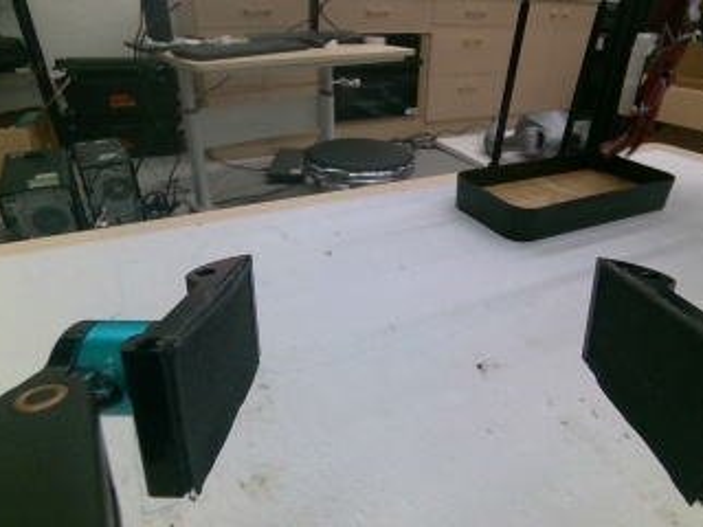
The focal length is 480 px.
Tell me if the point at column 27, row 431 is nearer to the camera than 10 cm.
Yes.

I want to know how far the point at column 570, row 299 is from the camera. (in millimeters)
315 mm or so.

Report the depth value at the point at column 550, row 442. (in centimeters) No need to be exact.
Roughly 22 cm.

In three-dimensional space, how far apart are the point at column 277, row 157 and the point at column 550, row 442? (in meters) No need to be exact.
I'd say 2.48 m.

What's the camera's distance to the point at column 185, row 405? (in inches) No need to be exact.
3 in, roughly.

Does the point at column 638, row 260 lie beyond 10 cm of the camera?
Yes.

